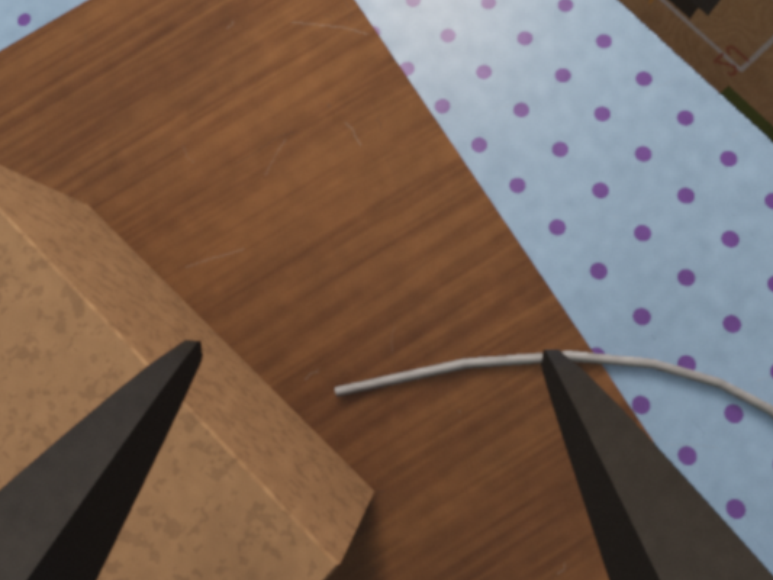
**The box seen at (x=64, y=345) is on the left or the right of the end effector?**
Left

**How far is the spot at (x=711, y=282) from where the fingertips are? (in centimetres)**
19.3 cm

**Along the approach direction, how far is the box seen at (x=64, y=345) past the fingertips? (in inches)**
1.5 in

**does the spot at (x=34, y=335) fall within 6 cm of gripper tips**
Nope

